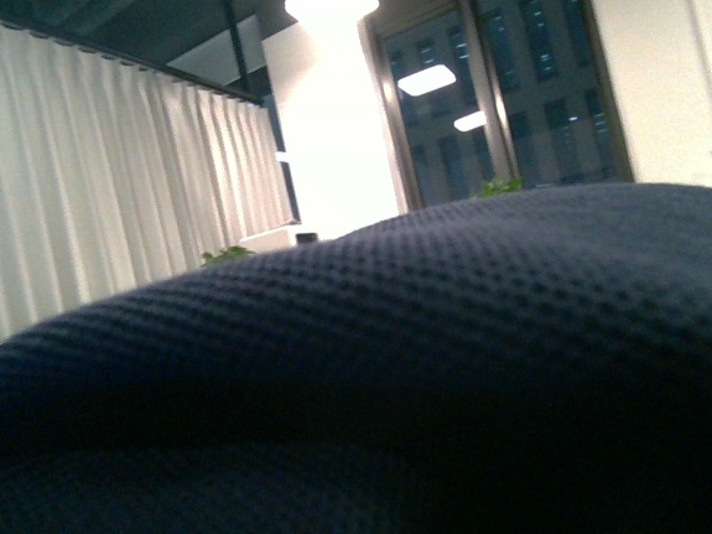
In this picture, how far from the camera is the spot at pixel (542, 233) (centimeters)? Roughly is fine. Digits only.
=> 7
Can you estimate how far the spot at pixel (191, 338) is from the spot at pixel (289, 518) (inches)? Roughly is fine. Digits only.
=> 1
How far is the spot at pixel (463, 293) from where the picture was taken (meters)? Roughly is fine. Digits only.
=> 0.06
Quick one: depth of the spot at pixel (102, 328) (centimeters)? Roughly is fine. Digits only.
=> 7
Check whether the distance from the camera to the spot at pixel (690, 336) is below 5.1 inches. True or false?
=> true
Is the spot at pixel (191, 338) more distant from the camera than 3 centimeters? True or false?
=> true
